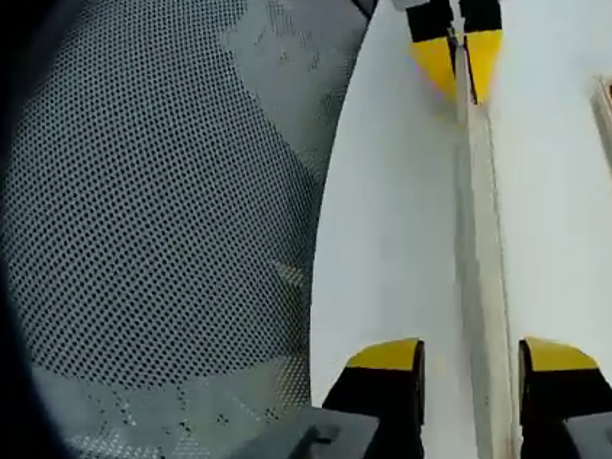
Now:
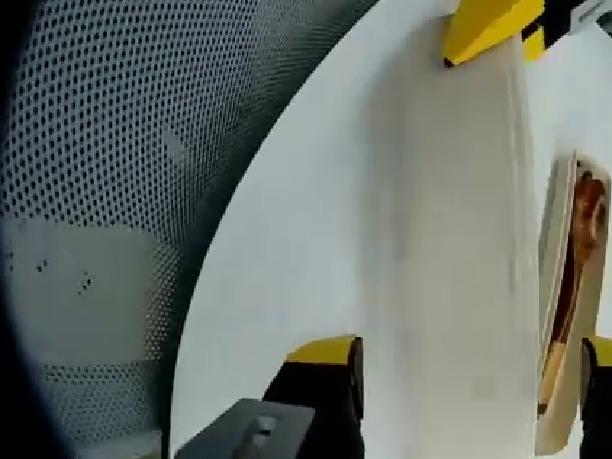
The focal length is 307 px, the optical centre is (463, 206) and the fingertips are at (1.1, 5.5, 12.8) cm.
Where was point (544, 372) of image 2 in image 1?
out of view
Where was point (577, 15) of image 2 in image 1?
out of view
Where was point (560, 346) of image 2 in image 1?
out of view
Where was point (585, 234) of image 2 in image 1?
out of view
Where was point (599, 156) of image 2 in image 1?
out of view
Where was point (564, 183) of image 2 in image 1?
[608, 116]
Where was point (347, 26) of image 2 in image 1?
[342, 100]
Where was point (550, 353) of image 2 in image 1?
out of view
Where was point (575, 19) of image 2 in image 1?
out of view
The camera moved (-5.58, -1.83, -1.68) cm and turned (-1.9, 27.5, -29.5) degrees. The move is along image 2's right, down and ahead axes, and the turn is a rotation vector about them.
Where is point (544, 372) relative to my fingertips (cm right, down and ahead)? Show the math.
In image 1: out of view, so can't triangulate
Depth: about 18.2 cm
Right of the camera: about 5.5 cm
Down from the camera: about 11.3 cm
Offset = (right, down, depth) - fingertips = (5.5, 11.3, 18.2) - (1.1, 5.5, 12.8) = (4.4, 5.8, 5.4) cm
If I closed now, would that point be between the fingertips? no
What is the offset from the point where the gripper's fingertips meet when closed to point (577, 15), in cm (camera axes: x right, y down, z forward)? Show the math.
In image 1: out of view, so can't triangulate
Depth: about 13.5 cm
Right of the camera: about 6.2 cm
Down from the camera: about -10.4 cm
Offset = (right, down, depth) - fingertips = (6.2, -10.4, 13.5) - (1.1, 5.5, 12.8) = (5.1, -15.9, 0.7) cm
If I closed now, would that point be between the fingertips? no
